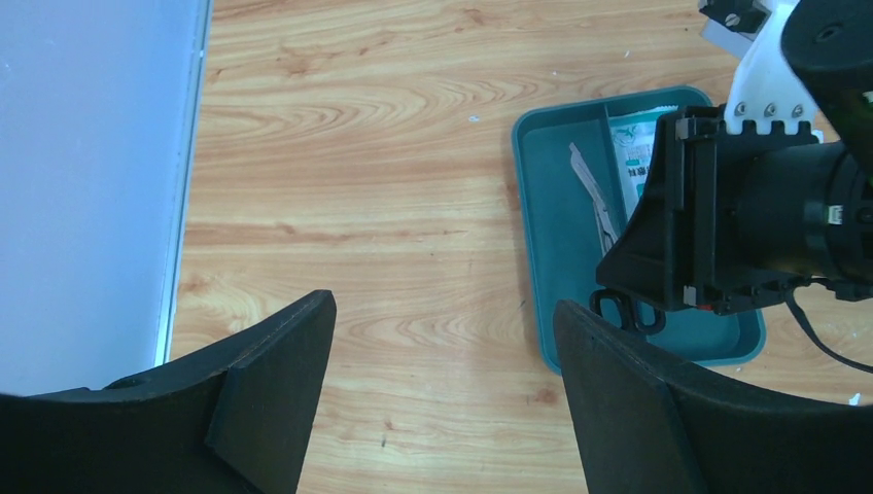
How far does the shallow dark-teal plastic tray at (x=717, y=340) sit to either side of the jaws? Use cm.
right 20.6 centimeters

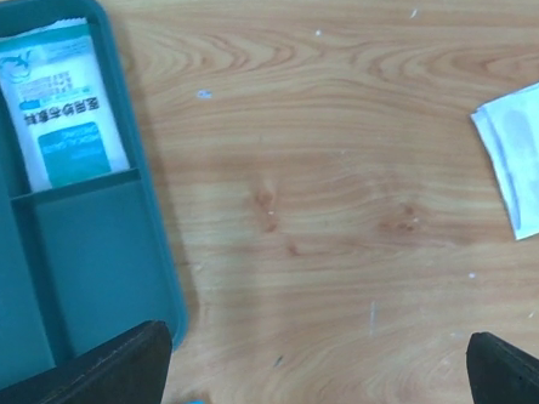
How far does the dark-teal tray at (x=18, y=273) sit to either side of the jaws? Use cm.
left 18.0 centimeters

